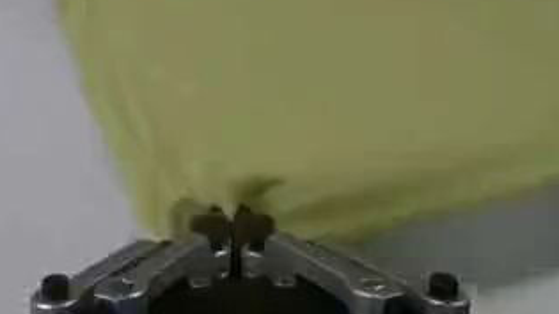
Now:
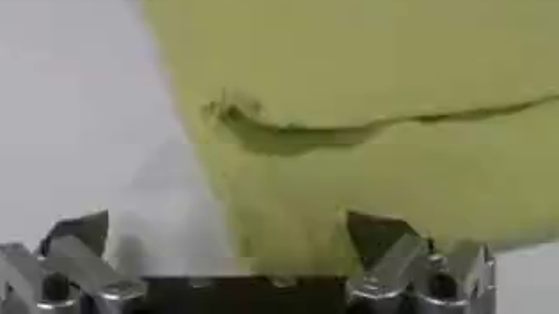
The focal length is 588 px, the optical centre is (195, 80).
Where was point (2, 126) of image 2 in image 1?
out of view
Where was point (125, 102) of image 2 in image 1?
[34, 80]
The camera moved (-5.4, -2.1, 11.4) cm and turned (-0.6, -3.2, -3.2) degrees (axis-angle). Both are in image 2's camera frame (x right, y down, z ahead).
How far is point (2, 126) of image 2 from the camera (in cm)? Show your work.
Match in image 1: out of view, so can't triangulate
Depth by eye ≈ 29.6 cm
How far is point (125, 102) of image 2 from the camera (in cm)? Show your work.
Match in image 1: (34, 80)
Lens distortion: small
Without the rotation = (34, 80) rotated by (0.6, 3.2, 3.2) degrees = (69, 66)
Shift in x = 69 - 125 = -56 px
Pixels from centre = 69 - 195 = -126 px
Depth = (focal length * move right - pixels from centre * move ahead) / shift = (588 * (-5.4) - (-126) * 11.4) / (-56) = (-3175.2 - (-1436.4)) / (-56) = -1738.8 / (-56) = 31.1 cm
